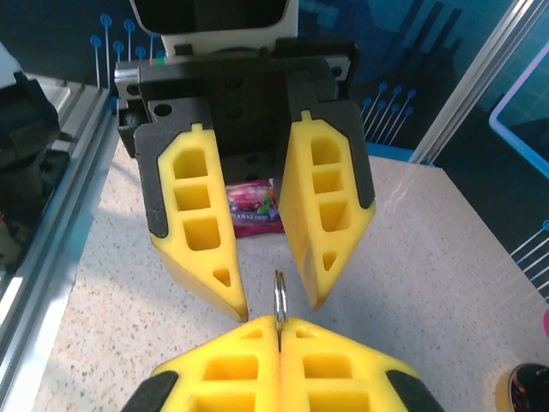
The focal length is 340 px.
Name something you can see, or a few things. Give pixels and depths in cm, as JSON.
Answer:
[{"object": "purple packet", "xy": [252, 210], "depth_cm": 46.6}]

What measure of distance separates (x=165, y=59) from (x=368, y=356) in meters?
0.12

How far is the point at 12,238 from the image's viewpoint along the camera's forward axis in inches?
14.03

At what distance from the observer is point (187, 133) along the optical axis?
115mm

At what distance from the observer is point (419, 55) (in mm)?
676

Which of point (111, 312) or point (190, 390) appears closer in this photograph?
point (190, 390)

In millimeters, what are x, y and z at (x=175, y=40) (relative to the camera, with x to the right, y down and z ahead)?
(-38, -64, 127)

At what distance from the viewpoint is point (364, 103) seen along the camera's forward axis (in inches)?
28.99

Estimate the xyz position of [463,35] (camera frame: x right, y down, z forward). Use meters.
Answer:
(0.374, -0.346, 0.662)

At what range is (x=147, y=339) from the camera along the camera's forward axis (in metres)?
0.33

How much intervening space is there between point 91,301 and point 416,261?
0.46 metres

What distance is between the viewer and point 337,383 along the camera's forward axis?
5.9cm

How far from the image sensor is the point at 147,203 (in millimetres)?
106

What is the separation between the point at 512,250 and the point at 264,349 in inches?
27.91

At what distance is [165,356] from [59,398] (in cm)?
8.9

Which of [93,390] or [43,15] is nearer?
[93,390]

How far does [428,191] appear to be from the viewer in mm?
705

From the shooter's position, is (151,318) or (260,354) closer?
(260,354)
